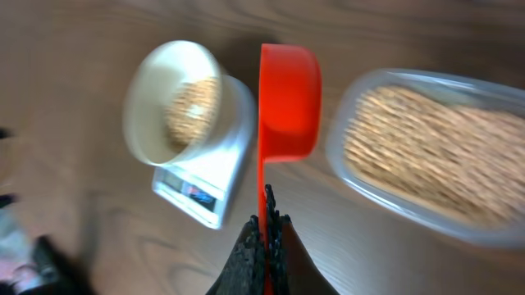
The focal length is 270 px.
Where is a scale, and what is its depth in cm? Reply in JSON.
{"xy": [194, 183], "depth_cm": 41.1}
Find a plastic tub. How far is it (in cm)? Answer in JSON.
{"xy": [487, 95], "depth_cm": 20.6}
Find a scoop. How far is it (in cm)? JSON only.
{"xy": [289, 74], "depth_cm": 11.1}
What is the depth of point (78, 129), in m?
0.663
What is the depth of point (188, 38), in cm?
49.5
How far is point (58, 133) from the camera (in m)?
0.716
